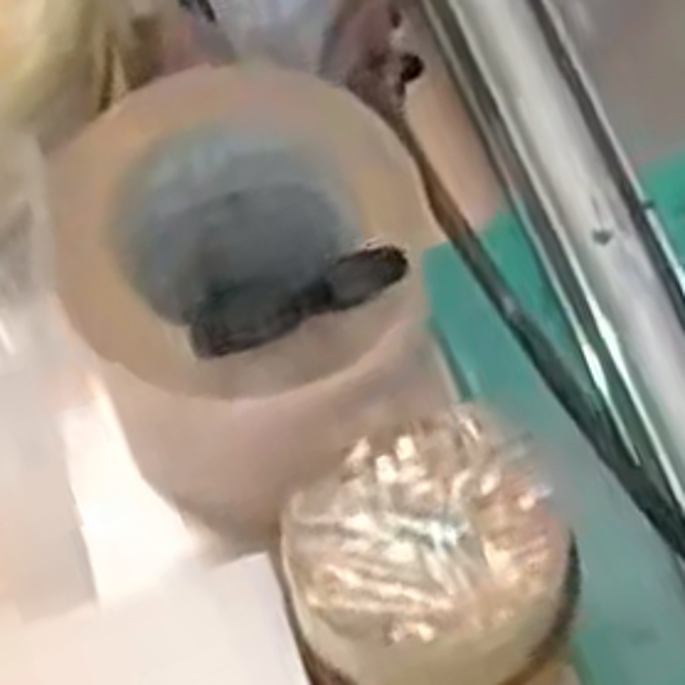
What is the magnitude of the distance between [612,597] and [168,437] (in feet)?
0.584

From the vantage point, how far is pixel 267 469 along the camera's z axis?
1.815 feet

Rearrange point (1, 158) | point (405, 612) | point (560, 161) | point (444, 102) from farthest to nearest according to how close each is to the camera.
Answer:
point (444, 102) → point (560, 161) → point (1, 158) → point (405, 612)

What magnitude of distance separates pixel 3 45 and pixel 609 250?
22.6 centimetres

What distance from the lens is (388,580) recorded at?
482mm

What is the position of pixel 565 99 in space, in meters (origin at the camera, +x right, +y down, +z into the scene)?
(0.081, -0.089, 0.622)

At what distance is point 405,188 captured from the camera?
0.544 meters

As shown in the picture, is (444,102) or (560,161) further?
(444,102)

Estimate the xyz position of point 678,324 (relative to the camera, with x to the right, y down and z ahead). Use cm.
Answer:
(11.5, -0.6, 57.6)

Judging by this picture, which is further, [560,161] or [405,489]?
[560,161]

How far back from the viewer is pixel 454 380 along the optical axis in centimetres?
64.0

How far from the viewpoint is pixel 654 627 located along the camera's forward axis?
24.39 inches

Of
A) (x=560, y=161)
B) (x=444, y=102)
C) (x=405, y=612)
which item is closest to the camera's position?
(x=405, y=612)

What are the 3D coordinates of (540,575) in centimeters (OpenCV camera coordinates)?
(5.6, 6.6, 48.2)

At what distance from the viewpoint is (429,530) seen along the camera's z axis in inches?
19.25

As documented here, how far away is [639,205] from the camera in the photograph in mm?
599

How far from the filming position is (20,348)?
513mm

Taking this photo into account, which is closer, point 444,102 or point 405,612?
point 405,612

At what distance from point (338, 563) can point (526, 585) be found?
5.4 cm

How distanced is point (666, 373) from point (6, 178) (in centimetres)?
22.4

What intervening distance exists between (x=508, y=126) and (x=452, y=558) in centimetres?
20.0

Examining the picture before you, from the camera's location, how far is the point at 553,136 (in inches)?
24.25

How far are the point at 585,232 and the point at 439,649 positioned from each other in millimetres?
181
